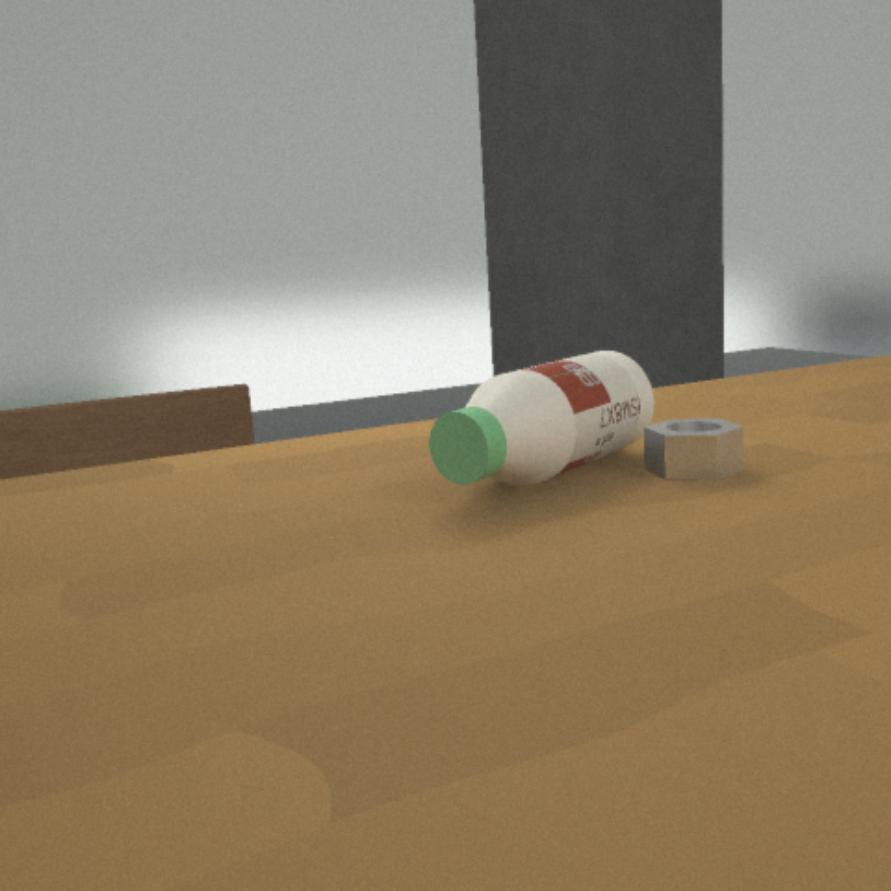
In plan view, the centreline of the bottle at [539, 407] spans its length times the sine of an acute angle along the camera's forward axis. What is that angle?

52 degrees

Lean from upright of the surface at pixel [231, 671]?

90 degrees

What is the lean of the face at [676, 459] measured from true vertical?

0 degrees

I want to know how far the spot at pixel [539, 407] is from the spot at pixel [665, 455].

6.2 cm

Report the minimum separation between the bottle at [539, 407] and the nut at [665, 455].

1.3 cm

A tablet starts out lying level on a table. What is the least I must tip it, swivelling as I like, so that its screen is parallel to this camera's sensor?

79 degrees

